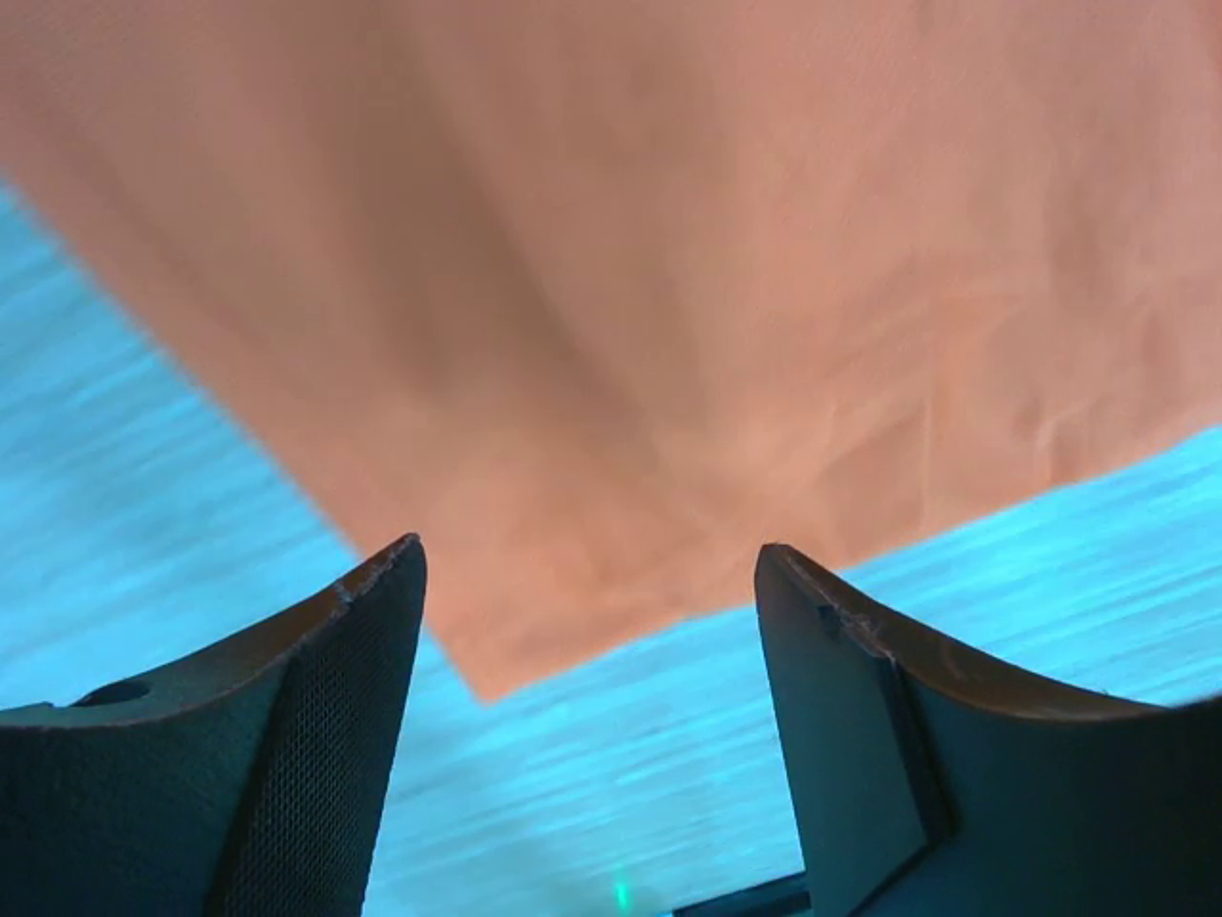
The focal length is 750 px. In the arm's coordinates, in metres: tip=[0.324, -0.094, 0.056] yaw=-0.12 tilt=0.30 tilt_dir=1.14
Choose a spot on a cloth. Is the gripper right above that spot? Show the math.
Cloth: pixel (600, 295)
Spot straight below the gripper: (580, 439)
Offset right in the picture ≈ 0.005 m
Offset up in the picture ≈ 0.037 m
Picture right, in the arm's axes = (cos(yaw), sin(yaw)) = (cos(-0.12), sin(-0.12)) = (0.993, -0.120)
Picture up, in the arm's axes = (-sin(yaw), cos(yaw)) = (0.120, 0.993)
Move = offset right × picture right + offset up × picture up = 0.005 × (0.993, -0.120) + 0.037 × (0.120, 0.993) = (0.009, 0.036) m
Goal = tip + move = (0.324, -0.094) + (0.009, 0.036) = (0.333, -0.058) m
Length of the move = √(0.009² + 0.036²) = 0.037 m
Lined up (within 0.02 m)? 0.037 ≥ 0.02, so no
